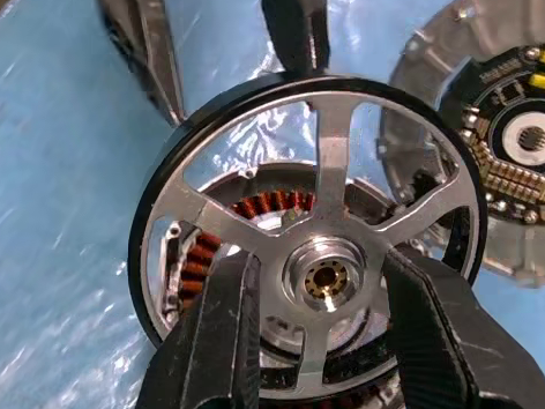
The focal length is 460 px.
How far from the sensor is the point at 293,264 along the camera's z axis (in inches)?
3.86

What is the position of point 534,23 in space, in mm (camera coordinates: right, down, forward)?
(70, -49, 123)

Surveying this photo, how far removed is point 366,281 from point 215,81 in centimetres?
14.7

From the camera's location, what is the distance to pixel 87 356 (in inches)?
5.80

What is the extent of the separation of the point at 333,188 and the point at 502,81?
7.2 cm

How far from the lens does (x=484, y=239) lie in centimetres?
10.7

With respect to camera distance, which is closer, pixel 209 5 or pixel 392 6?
pixel 209 5

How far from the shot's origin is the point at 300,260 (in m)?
0.098

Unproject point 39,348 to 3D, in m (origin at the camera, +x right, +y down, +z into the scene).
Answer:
(-0.076, 0.047, 0.146)

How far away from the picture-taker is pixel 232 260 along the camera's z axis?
86 millimetres

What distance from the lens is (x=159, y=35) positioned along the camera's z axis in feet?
0.416

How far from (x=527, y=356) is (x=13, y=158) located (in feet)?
0.597

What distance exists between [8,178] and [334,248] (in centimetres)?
13.8

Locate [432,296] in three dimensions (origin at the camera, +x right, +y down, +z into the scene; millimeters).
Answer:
(26, 15, 74)

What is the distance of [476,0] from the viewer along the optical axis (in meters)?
0.125

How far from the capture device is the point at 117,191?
0.177 metres

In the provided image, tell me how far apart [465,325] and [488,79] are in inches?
3.59

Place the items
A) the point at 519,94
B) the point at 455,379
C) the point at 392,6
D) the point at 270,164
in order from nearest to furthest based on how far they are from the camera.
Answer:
1. the point at 455,379
2. the point at 519,94
3. the point at 270,164
4. the point at 392,6

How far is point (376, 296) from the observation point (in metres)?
0.103

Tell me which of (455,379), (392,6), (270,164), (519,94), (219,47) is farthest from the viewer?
(392,6)

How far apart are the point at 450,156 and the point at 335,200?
28mm

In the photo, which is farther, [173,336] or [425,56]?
[425,56]

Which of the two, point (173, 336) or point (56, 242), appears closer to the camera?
point (173, 336)
